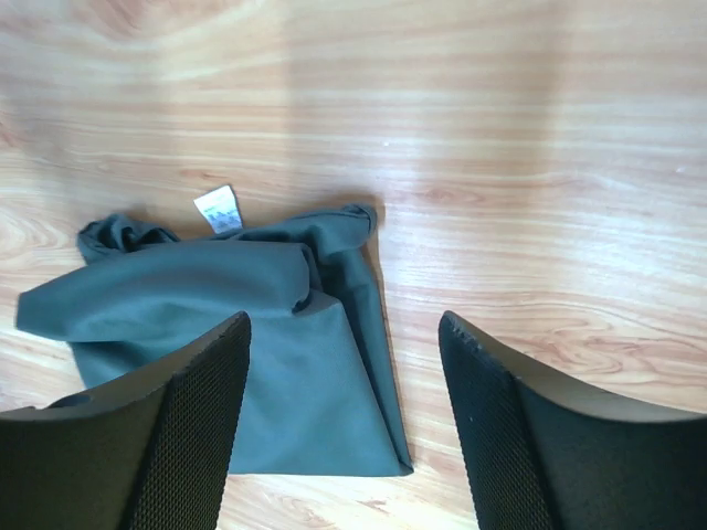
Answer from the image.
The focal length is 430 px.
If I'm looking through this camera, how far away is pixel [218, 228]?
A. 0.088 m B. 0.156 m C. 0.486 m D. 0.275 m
D
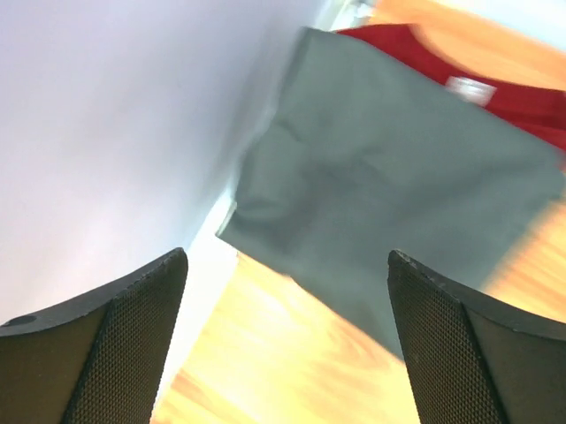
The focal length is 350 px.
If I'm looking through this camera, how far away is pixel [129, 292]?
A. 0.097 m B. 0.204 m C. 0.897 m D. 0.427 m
A
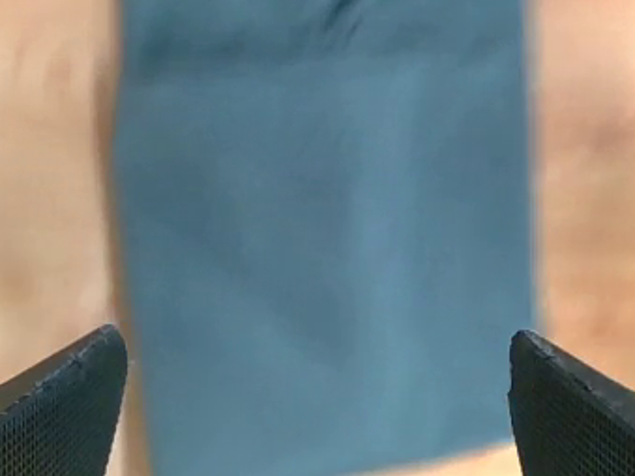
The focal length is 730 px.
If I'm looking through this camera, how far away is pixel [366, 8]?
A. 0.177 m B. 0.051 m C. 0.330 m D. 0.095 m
C
